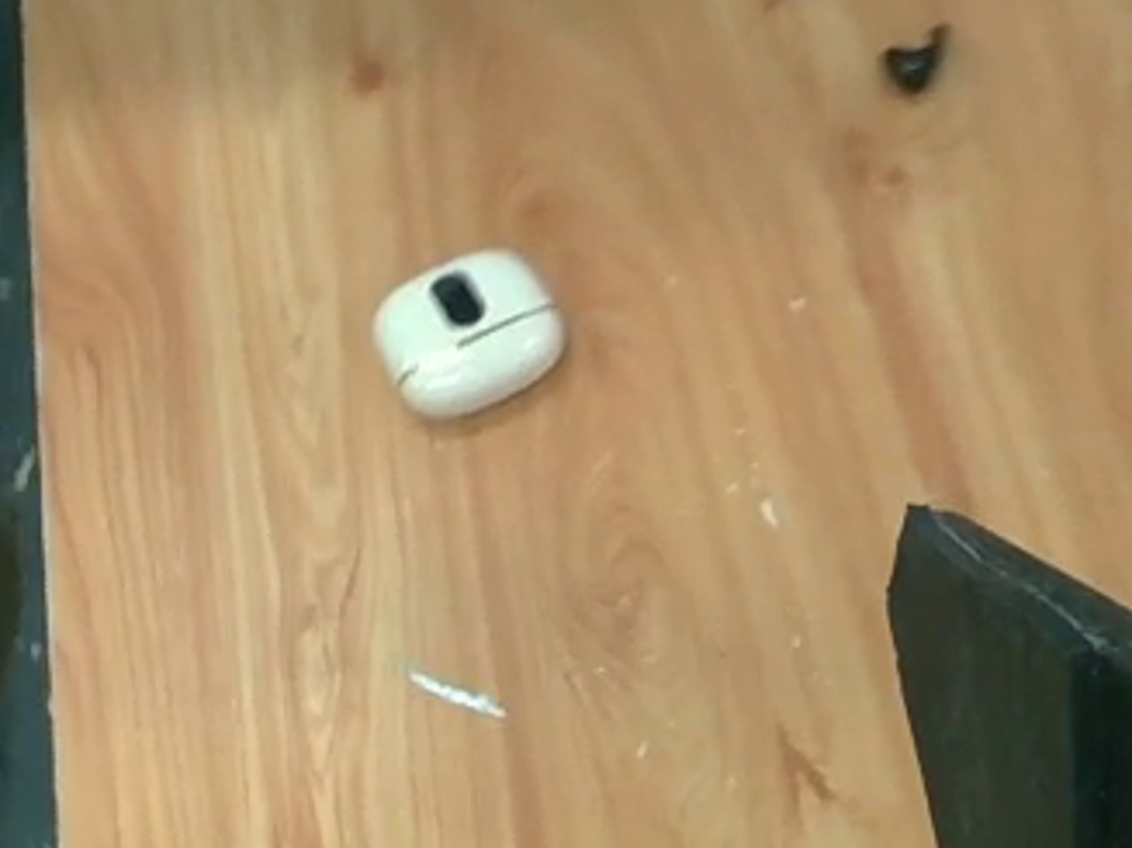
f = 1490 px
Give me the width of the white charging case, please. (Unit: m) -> Side to side, the width of the white charging case is about 0.05 m.
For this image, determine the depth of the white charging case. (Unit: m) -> The white charging case has a depth from the camera of 0.44 m.
